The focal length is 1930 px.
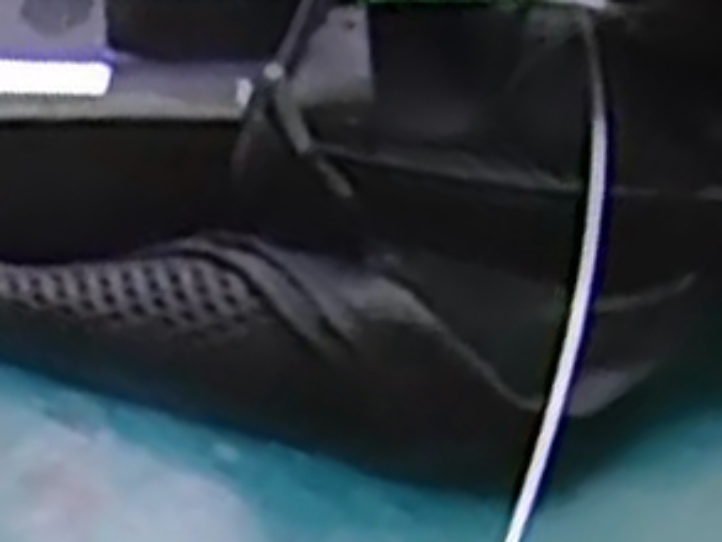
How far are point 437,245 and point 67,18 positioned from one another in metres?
0.099

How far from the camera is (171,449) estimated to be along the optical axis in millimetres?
336

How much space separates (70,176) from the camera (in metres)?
0.358

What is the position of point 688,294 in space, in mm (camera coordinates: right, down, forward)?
(57, 4, 352)

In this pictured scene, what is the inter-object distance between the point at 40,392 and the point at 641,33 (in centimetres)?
13.9

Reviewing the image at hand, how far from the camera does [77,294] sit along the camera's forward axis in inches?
13.57

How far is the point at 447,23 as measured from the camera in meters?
0.404

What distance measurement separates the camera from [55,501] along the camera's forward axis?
1.065ft

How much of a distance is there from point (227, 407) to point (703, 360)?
0.085 m

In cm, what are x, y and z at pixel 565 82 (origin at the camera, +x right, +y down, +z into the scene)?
(3.8, -3.5, 37.4)

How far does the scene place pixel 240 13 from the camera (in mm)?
366

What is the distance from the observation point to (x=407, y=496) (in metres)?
0.328

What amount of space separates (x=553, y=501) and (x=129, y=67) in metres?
0.116

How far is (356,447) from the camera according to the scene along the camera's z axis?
0.330 metres

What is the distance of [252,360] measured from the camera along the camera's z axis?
0.329m

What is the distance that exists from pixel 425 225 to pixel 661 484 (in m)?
0.059

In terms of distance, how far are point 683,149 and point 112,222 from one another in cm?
12.3

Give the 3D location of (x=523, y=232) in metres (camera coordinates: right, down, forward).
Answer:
(0.027, -0.006, 0.333)
